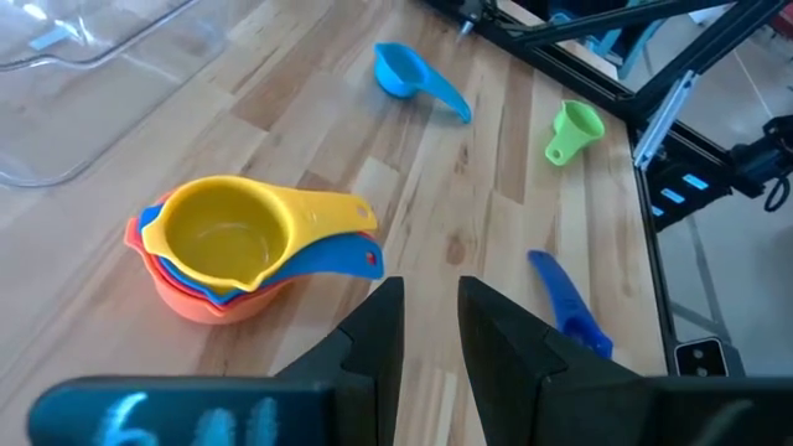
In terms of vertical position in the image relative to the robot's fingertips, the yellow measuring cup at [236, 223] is further up.
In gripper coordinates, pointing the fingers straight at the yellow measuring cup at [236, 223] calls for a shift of 11.7 centimetres to the left and 3.2 centimetres down.
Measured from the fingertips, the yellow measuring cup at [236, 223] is 19.3 centimetres away.
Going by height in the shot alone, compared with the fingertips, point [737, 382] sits lower.
